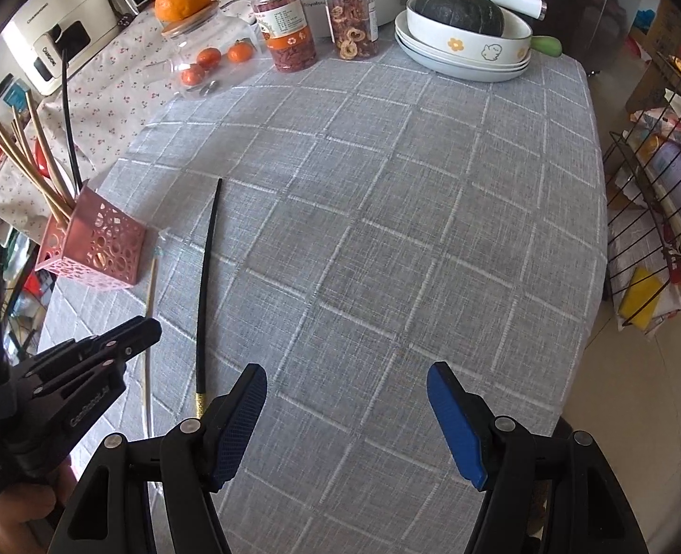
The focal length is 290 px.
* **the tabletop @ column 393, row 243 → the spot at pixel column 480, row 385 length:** 12.3 cm.
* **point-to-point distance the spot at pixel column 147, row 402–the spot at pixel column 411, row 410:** 23.4 cm.
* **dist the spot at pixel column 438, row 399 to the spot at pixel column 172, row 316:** 23.1 cm.
